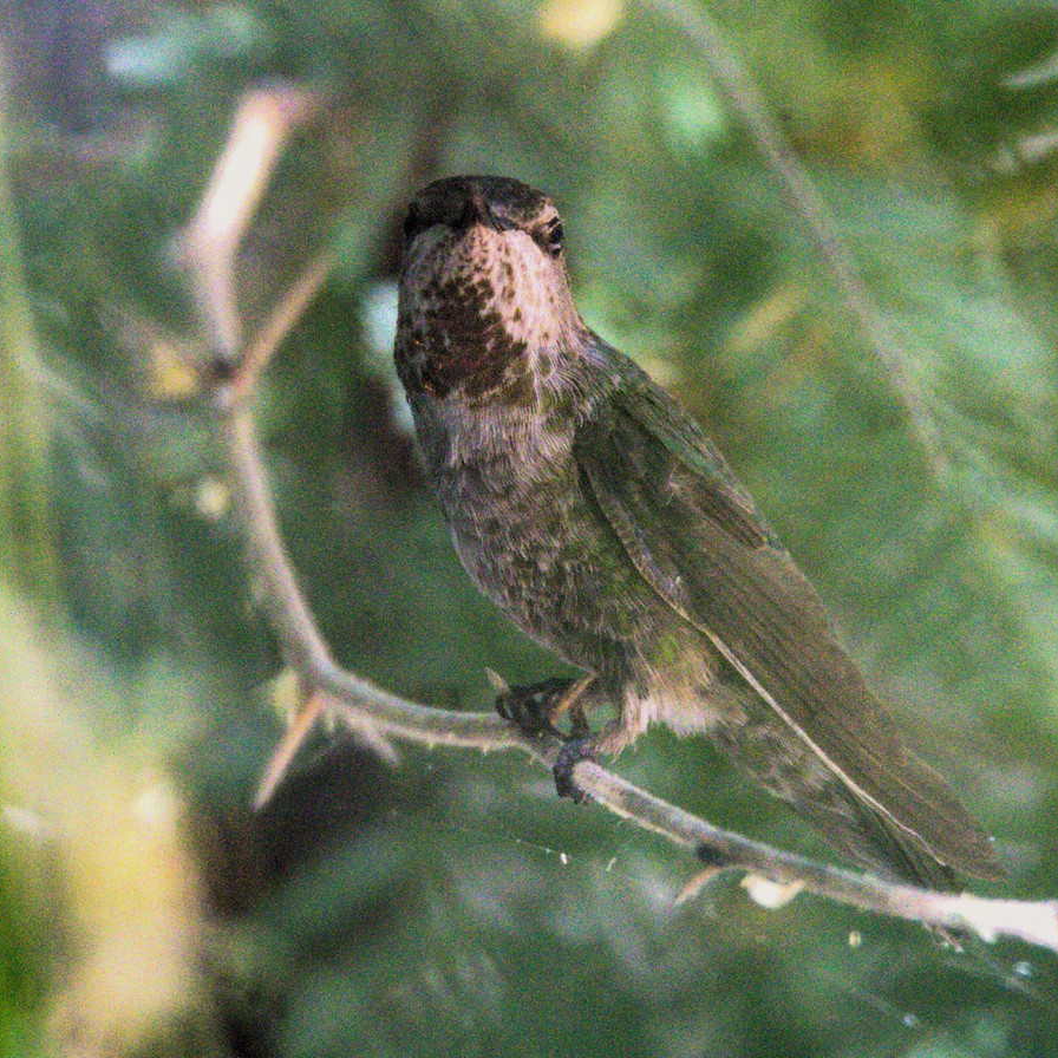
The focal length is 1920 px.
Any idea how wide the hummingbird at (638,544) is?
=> ~26 millimetres
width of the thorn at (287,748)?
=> ~2 millimetres
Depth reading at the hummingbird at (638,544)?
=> ~157 millimetres
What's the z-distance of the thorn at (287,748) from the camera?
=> ~193 millimetres
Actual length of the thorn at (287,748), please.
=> ~13 millimetres
